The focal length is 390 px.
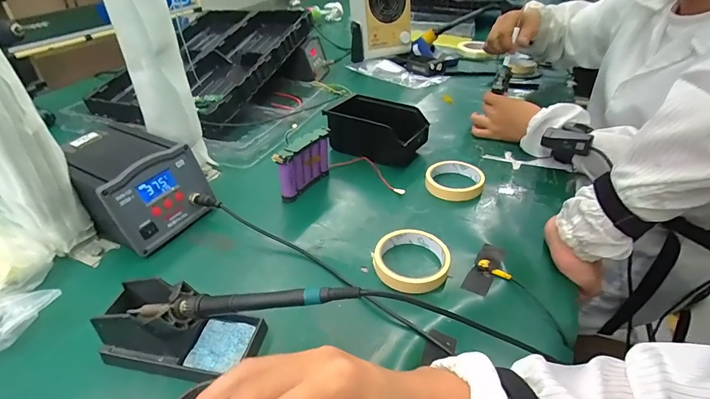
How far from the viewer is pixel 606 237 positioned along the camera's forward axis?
0.413m

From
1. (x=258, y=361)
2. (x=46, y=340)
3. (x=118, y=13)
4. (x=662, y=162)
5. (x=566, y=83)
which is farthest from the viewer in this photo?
(x=566, y=83)

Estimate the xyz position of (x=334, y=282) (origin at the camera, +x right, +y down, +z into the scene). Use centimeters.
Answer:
(-2.5, 10.1, 47.7)

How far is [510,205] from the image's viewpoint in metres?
0.584

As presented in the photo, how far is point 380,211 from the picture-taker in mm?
573

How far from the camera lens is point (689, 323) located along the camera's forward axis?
882mm

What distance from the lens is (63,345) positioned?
40.9 cm

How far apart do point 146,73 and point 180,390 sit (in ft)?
1.395

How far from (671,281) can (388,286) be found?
613mm

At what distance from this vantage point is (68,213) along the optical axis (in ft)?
1.613

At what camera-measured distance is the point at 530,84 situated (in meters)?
1.004

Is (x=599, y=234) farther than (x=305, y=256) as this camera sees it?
No

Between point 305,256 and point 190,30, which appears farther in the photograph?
point 190,30

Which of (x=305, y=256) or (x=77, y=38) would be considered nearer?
(x=305, y=256)

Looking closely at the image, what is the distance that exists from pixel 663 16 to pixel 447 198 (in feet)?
1.847

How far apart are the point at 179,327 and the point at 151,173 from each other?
23.7 cm

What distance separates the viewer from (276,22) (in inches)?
41.88

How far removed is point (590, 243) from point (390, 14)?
88.3 centimetres

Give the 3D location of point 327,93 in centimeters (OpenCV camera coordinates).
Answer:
(-6.4, -25.2, 92.9)

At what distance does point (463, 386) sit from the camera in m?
0.273

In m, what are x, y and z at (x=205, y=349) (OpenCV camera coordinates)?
(-0.149, 0.150, 0.390)

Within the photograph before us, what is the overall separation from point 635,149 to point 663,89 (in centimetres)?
41.0

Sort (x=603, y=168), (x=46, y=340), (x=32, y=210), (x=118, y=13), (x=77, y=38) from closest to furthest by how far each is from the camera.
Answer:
(x=46, y=340) < (x=32, y=210) < (x=118, y=13) < (x=603, y=168) < (x=77, y=38)
